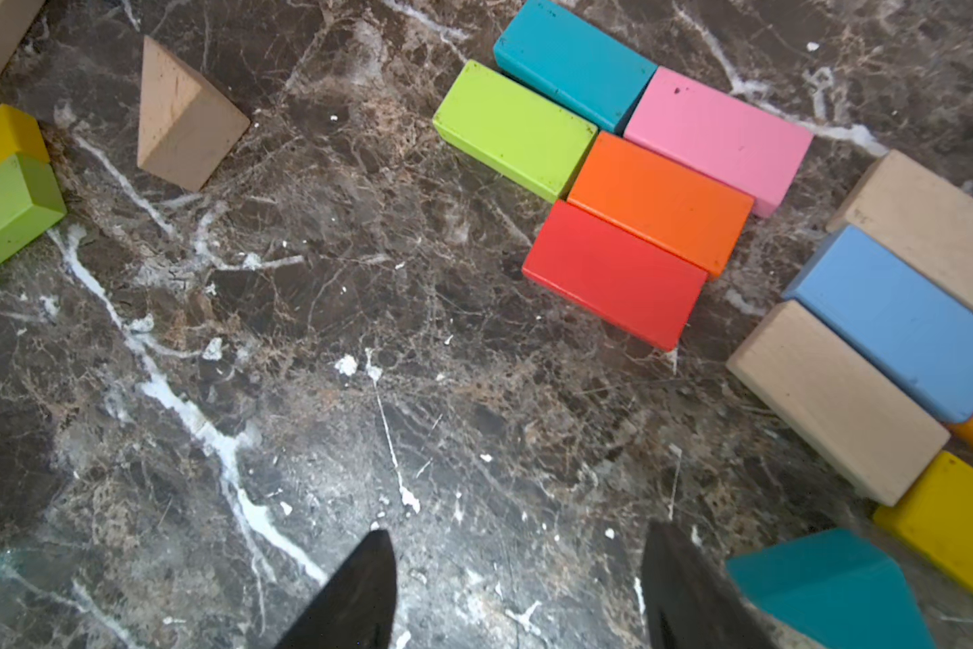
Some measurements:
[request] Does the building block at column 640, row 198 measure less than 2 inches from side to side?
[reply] yes
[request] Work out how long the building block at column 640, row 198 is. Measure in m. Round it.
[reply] ~0.06 meters
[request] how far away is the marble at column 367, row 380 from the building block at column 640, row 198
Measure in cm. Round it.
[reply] ~13 centimeters
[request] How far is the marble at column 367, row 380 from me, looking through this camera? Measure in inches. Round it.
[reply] ~7 inches
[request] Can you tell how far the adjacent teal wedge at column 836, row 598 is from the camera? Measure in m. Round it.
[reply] ~0.12 meters
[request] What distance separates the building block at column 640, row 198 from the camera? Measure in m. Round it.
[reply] ~0.17 meters
